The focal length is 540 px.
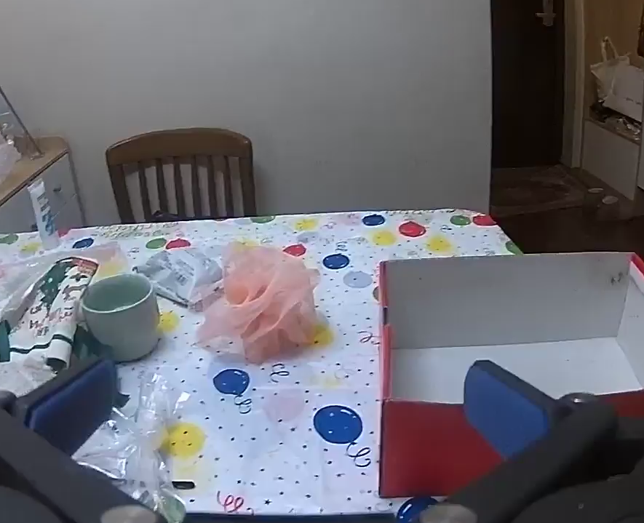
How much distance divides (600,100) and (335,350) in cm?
297.2

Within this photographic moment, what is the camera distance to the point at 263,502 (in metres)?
0.400

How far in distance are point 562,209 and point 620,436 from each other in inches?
115.10

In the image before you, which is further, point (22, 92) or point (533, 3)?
point (533, 3)

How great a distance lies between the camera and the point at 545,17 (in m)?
2.817

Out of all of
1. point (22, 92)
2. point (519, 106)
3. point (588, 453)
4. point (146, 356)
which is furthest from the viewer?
point (519, 106)

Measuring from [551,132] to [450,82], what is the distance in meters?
1.990

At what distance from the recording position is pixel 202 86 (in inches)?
56.55

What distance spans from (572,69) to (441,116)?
1935 millimetres

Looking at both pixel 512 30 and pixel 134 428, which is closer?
pixel 134 428

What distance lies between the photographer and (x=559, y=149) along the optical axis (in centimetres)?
318.8

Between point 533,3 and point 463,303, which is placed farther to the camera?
point 533,3

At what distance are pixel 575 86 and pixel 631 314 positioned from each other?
9.568ft

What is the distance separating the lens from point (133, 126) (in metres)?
1.469

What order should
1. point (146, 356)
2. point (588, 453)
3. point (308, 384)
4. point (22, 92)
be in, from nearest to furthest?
point (588, 453), point (308, 384), point (146, 356), point (22, 92)

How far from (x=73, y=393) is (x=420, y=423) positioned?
28.0 centimetres

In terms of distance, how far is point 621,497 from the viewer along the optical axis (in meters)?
0.058

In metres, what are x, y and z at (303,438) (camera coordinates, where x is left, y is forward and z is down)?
(0.015, 0.464, 0.158)

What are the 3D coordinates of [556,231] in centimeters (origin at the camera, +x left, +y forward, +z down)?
(-115.3, 249.4, -13.7)

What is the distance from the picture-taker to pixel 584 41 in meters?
2.738

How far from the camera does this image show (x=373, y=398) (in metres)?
0.508

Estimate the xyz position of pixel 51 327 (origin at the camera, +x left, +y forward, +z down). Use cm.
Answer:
(29.2, 53.5, 7.4)

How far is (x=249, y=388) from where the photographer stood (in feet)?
1.737
